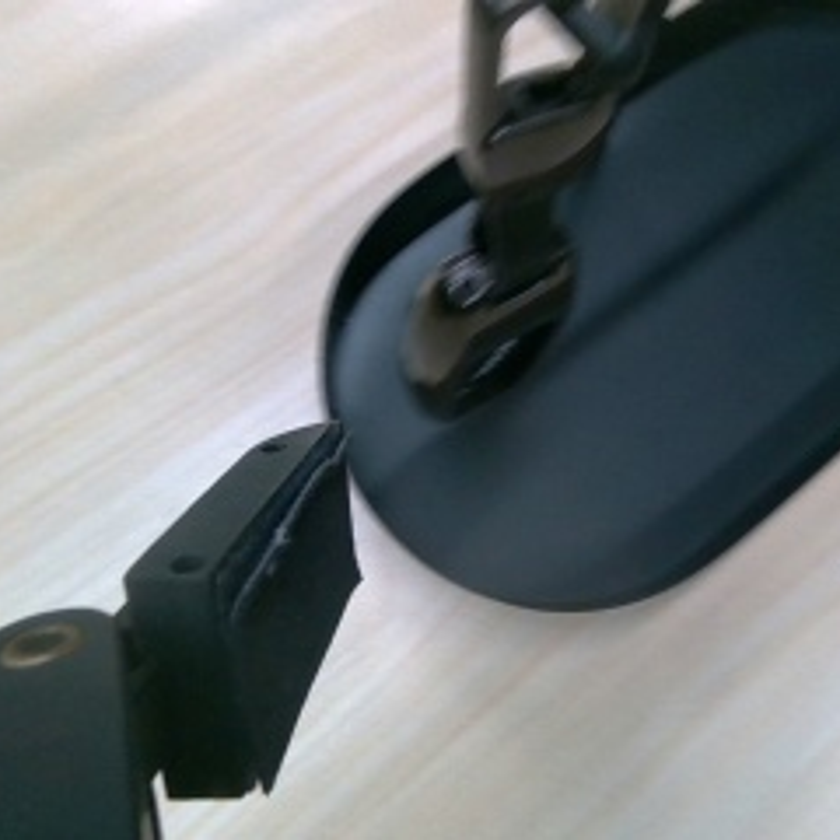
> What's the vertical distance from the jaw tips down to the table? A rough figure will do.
Approx. 14 cm
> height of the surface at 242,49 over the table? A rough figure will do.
Approx. 0 cm
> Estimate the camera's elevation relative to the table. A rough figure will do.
Approx. 25 cm
